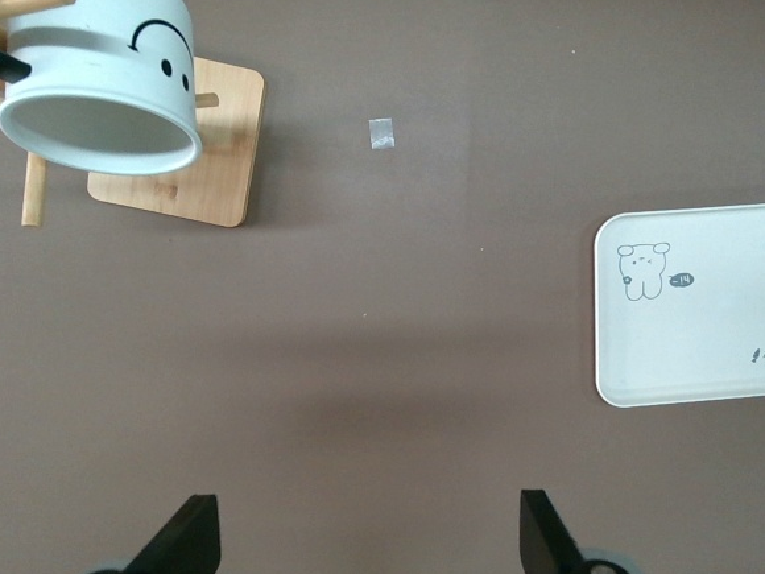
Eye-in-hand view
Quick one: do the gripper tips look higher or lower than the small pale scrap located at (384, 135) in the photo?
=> lower
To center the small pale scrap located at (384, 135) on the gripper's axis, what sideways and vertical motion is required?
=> 12 mm to the left, 212 mm up
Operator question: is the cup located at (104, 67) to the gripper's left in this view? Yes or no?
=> yes
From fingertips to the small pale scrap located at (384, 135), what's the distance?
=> around 444 mm
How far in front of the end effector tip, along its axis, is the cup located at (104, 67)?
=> around 92 mm
